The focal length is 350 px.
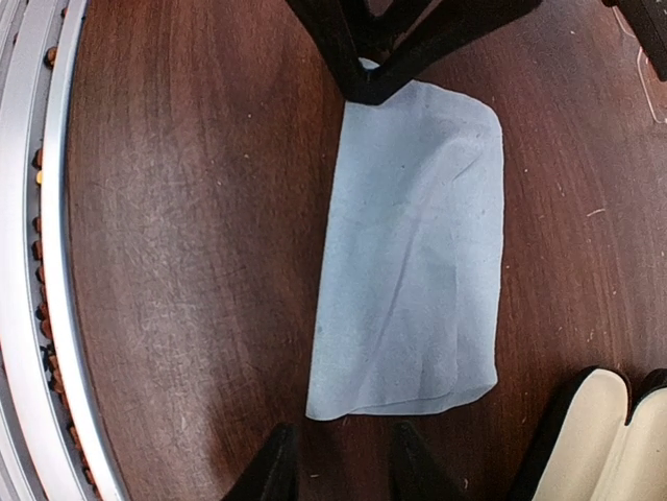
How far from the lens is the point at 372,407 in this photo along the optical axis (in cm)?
11.9

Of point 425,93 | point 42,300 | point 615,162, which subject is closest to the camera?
point 42,300

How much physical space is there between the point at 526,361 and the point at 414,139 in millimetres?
106

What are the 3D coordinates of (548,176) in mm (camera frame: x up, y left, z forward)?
(35, -102, 148)

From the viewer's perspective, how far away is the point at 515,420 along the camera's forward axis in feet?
0.428

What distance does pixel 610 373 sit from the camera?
123mm

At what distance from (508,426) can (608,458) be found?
0.069m

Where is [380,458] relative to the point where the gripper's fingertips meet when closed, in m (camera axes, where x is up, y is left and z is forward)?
(-0.025, -0.014, 0.025)

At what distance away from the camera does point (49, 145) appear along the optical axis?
0.345 feet

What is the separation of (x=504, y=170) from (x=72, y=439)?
0.217 meters

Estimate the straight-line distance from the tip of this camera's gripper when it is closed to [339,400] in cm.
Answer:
2.3

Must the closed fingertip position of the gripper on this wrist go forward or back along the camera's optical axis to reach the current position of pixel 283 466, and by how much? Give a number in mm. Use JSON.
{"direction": "back", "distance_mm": 18}

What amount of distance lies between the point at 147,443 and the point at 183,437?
0.59 inches

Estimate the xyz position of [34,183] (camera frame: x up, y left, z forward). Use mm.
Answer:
(27, 125, 107)

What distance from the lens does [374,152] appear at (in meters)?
0.130

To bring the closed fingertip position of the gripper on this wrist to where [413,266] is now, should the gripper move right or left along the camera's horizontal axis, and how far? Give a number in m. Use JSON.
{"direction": "right", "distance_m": 0.026}

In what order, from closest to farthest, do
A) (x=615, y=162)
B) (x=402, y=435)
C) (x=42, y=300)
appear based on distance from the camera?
(x=402, y=435), (x=42, y=300), (x=615, y=162)

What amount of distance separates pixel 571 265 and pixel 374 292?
4.04 inches

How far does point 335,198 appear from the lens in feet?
0.410

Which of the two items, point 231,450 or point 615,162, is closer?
point 231,450

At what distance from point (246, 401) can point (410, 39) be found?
5.04 inches

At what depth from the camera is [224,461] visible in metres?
0.106

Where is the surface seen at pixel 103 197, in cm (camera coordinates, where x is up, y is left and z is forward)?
(1.8, 8.6, 10.8)

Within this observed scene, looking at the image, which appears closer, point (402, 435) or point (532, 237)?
point (402, 435)

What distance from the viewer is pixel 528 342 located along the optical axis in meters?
0.136

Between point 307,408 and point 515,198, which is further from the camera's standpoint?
point 515,198

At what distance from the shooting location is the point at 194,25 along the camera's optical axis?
0.402 ft
